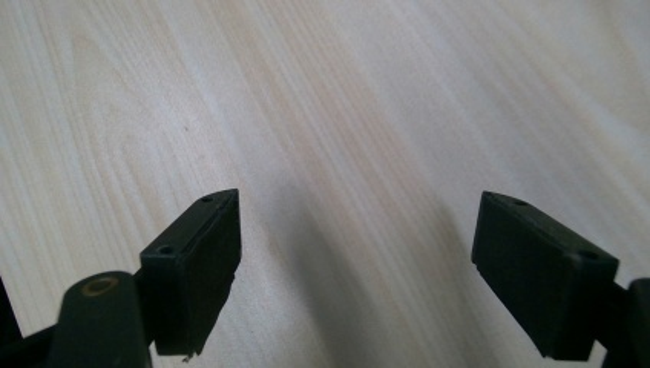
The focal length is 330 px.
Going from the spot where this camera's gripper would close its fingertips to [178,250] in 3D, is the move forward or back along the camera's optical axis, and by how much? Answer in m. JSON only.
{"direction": "back", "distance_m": 0.048}

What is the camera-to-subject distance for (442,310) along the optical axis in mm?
115

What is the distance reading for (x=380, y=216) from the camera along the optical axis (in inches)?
4.72

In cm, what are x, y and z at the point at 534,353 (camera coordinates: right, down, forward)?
(7.0, 5.7, 11.1)

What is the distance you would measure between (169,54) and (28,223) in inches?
3.52

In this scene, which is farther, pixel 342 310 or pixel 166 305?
pixel 342 310

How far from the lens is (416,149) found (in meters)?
0.121

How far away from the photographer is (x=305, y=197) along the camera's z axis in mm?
124

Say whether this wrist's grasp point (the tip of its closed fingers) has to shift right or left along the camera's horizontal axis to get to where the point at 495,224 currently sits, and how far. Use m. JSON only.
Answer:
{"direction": "right", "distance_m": 0.034}

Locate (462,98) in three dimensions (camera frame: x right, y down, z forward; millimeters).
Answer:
(50, -31, 121)

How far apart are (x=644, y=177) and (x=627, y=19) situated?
2.21 inches

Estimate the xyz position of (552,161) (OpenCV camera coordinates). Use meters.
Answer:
(0.079, -0.008, 0.115)

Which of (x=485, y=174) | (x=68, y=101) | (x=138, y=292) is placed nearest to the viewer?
(x=138, y=292)

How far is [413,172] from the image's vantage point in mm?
120

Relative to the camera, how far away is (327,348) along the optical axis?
0.117 metres

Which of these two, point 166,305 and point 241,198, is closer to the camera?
point 166,305

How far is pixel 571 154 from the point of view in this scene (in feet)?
0.376

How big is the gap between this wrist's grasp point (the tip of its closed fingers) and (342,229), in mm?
13

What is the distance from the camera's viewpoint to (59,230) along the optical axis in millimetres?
133

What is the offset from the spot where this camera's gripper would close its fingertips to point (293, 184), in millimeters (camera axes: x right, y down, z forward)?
(-20, -6, 12)

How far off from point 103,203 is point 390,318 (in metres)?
0.119

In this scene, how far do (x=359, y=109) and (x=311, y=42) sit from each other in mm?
33

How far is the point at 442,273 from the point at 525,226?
47 millimetres

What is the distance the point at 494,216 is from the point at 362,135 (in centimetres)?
5.5

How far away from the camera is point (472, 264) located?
4.53 inches

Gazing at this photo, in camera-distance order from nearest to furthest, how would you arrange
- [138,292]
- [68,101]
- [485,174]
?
[138,292] → [485,174] → [68,101]

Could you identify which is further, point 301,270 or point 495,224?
point 301,270
